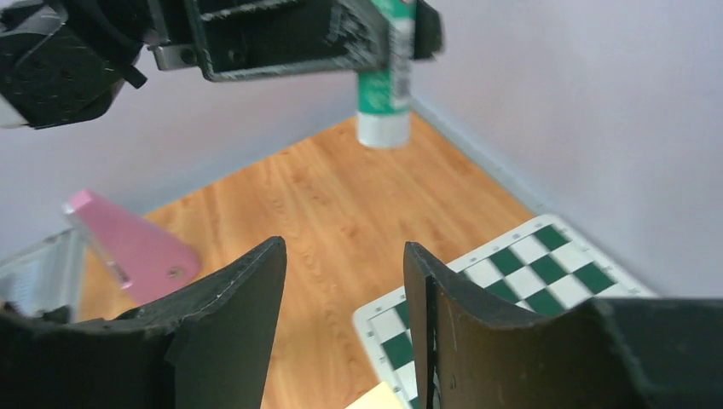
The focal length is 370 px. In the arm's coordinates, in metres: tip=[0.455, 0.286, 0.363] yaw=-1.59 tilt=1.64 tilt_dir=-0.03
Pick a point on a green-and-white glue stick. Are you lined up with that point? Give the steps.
Green-and-white glue stick: pixel (383, 114)
Spot straight below the gripper: below the picture
Gap right in the picture ~ 0.023 m
Gap up in the picture ~ 0.017 m
Picture right, in the arm's axes = (cos(yaw), sin(yaw)) = (cos(-1.59), sin(-1.59)) = (-0.019, -1.000)
Picture up, in the arm's axes = (-sin(yaw), cos(yaw)) = (1.000, -0.019)
Move = gap right * picture right + gap up * picture up = 0.023 * (-0.019, -1.000) + 0.017 * (1.000, -0.019) = (0.017, -0.023) m
Target = tip + move = (0.455, 0.286) + (0.017, -0.023) = (0.472, 0.263) m
Length of the move = sqrt(0.017**2 + (-0.023)**2) = 0.029 m
Lined up (within 0.02 m)? 0.029 >= 0.02, so no
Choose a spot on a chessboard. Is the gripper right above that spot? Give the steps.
Chessboard: pixel (538, 266)
Spot straight below the gripper: below the picture
Gap right in the picture ~ 0.192 m
Gap up in the picture ~ 0.187 m
Picture right, in the arm's axes = (cos(yaw), sin(yaw)) = (cos(-1.59), sin(-1.59)) = (-0.019, -1.000)
Picture up, in the arm's axes = (-sin(yaw), cos(yaw)) = (1.000, -0.019)
Move = gap right * picture right + gap up * picture up = 0.192 * (-0.019, -1.000) + 0.187 * (1.000, -0.019) = (0.183, -0.196) m
Target = tip + move = (0.455, 0.286) + (0.183, -0.196) = (0.638, 0.090) m
Length of the move = sqrt(0.183**2 + (-0.196)**2) = 0.268 m
Lined up (within 0.02 m)? 0.268 >= 0.02, so no
